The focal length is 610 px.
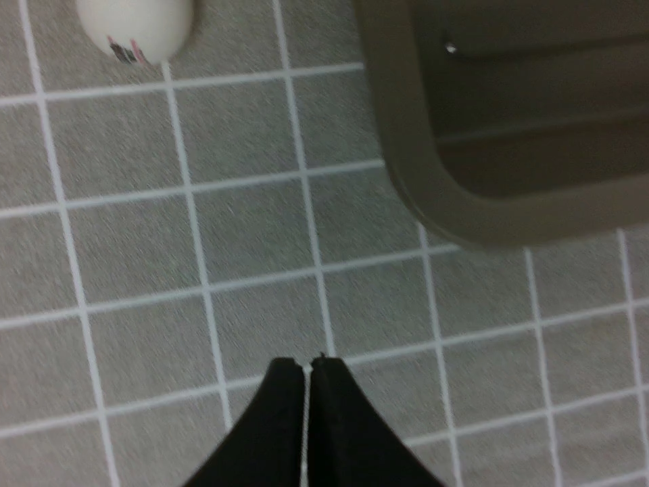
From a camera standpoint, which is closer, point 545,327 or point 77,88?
point 77,88

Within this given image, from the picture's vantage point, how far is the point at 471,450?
0.276m

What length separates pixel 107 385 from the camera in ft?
0.776

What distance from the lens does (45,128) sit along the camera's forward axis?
0.747ft

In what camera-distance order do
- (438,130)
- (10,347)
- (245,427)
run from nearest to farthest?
1. (245,427)
2. (10,347)
3. (438,130)

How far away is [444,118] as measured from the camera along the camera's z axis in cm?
26.4

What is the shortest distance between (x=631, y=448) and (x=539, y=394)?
57mm

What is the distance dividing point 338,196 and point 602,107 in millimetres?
128

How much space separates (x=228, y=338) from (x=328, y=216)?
65 mm

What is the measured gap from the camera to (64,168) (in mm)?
230

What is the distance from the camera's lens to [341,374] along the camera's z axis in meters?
0.106

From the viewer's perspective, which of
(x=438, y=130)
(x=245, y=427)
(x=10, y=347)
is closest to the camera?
(x=245, y=427)

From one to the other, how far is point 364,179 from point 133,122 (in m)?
0.096

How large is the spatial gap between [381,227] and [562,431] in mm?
129

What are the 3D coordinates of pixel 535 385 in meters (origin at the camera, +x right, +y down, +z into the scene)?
(0.096, 0.065, 0.283)

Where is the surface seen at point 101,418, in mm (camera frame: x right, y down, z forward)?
(-88, 69, 236)

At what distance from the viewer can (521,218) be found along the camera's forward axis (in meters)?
0.178

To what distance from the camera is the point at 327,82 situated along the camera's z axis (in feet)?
0.834

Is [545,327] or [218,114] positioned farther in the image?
[545,327]

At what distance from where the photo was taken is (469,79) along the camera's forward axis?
0.266m

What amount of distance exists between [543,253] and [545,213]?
0.109 meters

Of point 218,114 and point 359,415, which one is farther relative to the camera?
point 218,114

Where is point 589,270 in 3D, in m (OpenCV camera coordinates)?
(0.121, 0.012, 0.287)
